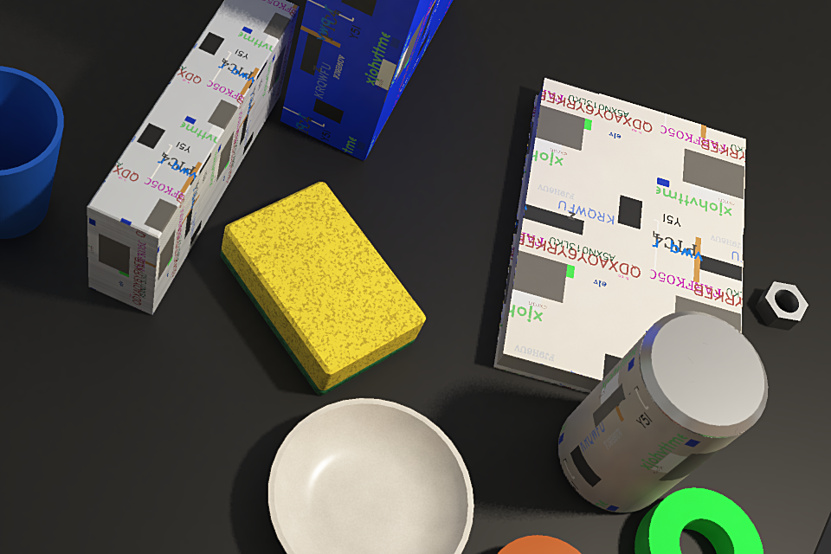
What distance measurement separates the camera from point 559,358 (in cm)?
64.0

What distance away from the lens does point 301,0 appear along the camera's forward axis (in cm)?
75.2

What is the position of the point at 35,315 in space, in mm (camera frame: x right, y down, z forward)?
(-202, 20, 598)

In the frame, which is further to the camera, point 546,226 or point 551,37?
point 551,37

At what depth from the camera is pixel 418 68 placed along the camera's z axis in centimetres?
74.6

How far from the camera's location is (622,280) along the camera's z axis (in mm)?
677

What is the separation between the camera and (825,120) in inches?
32.05

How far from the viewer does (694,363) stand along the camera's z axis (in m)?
0.535

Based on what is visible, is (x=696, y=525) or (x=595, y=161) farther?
(x=595, y=161)

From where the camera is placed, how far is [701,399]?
525mm

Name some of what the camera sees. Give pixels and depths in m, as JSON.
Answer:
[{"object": "nut", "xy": [788, 299], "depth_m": 0.717}, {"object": "bowl", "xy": [370, 484], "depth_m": 0.592}]

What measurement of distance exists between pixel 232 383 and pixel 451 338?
13.0 cm

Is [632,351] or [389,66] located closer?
[632,351]

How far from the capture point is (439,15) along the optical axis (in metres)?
0.731

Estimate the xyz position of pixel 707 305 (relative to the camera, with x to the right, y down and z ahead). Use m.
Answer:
(0.177, 0.017, 0.683)

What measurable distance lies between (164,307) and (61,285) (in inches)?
2.22

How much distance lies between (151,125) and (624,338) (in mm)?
293

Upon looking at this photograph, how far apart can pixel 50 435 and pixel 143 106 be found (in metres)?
0.215
